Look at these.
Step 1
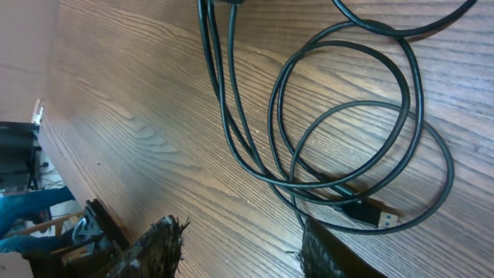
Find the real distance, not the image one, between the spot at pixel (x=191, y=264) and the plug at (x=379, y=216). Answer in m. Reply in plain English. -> Just about 0.255 metres.
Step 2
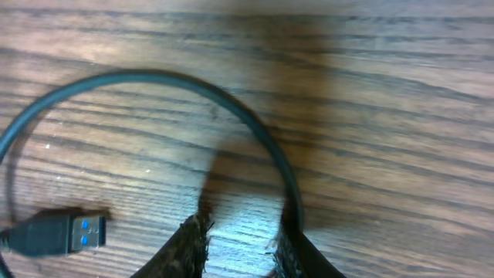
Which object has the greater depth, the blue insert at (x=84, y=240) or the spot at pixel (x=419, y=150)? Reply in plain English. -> I'd go with the blue insert at (x=84, y=240).
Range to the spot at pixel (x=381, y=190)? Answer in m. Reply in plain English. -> That's 0.087 metres.
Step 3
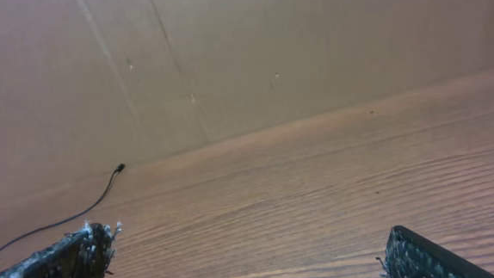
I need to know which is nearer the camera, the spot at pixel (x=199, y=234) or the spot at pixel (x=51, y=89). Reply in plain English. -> The closer one is the spot at pixel (x=199, y=234).
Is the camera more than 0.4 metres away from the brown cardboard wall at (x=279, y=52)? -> Yes
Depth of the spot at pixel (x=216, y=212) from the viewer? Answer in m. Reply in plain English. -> 0.421 metres.
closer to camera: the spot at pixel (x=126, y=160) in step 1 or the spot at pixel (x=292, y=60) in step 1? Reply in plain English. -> The spot at pixel (x=292, y=60) in step 1, it seems.
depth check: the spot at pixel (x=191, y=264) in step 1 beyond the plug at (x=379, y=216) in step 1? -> Yes
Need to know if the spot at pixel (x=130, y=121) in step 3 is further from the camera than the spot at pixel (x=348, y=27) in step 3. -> Yes
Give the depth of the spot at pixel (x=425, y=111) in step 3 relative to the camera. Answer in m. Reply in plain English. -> Estimated at 0.484 metres.
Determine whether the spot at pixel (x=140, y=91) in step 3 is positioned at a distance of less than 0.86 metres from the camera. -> Yes
